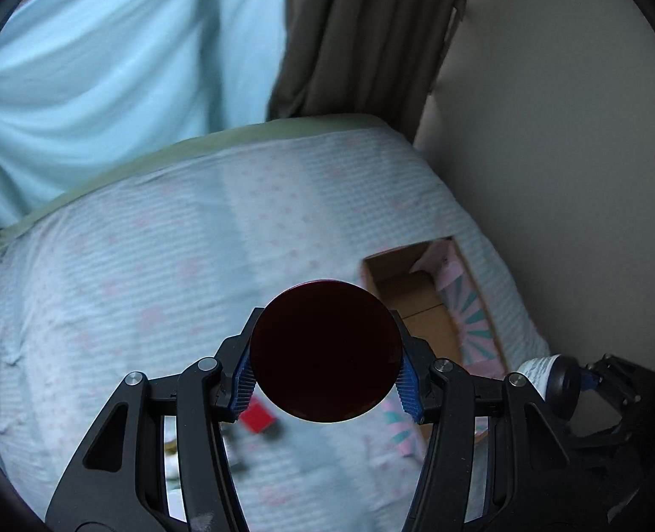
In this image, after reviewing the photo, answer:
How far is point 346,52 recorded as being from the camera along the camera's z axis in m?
0.490

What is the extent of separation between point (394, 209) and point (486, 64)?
508 mm

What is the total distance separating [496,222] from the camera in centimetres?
64.5

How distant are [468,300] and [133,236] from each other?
62.0 centimetres

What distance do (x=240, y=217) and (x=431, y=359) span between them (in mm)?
451

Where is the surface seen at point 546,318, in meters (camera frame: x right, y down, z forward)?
(0.628, 0.164, 0.548)

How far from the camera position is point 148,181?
464 mm

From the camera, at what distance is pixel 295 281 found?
0.432 meters

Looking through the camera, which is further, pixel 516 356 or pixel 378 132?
pixel 378 132

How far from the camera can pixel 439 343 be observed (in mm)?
413

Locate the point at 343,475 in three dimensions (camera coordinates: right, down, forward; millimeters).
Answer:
(24, 321, 305)

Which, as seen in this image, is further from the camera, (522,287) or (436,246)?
(522,287)

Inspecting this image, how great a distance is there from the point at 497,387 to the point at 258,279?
395mm

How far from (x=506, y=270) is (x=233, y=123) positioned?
3.093 ft

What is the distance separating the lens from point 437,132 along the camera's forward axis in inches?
28.43

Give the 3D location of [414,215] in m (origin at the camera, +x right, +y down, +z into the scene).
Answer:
(0.187, -0.107, 0.533)

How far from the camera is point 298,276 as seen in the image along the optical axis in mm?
437

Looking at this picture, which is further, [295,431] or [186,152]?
[186,152]

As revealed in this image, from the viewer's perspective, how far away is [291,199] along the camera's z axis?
1.643 feet

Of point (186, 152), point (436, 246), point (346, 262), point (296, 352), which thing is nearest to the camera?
point (296, 352)

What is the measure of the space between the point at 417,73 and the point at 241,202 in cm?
63.6

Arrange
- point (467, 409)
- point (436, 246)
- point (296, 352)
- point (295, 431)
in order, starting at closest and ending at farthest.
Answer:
1. point (467, 409)
2. point (296, 352)
3. point (295, 431)
4. point (436, 246)

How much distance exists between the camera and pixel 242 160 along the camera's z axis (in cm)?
52.3
